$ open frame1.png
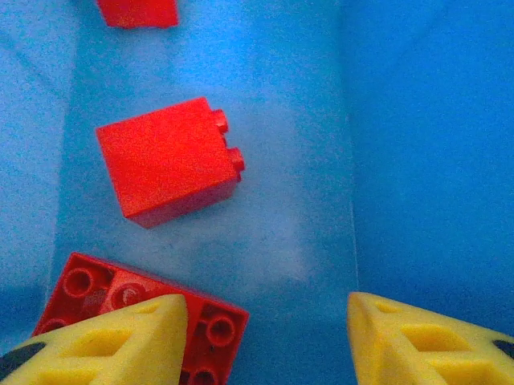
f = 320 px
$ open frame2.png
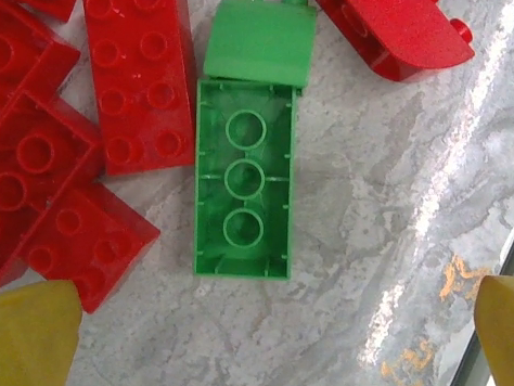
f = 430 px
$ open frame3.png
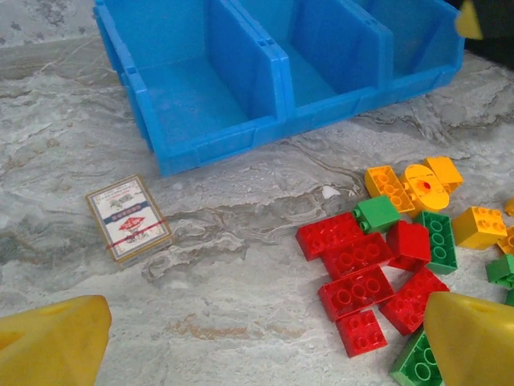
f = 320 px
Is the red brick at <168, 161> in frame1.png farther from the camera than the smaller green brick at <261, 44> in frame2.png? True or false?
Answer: False.
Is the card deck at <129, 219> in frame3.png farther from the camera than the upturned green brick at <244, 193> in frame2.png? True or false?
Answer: True.
